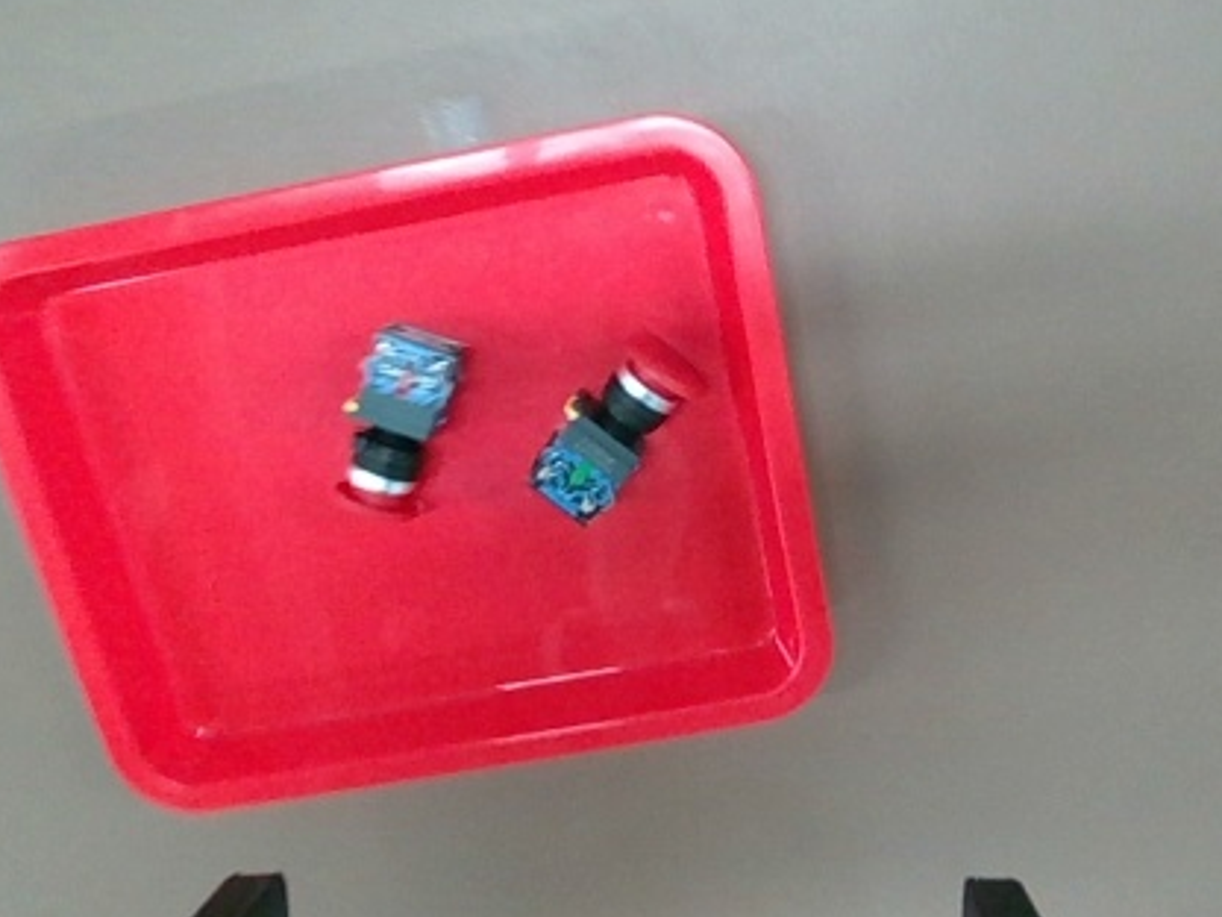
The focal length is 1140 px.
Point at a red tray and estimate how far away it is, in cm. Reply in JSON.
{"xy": [277, 636], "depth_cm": 53.0}
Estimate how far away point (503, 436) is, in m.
0.503
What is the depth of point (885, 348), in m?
0.493
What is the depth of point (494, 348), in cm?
49.1
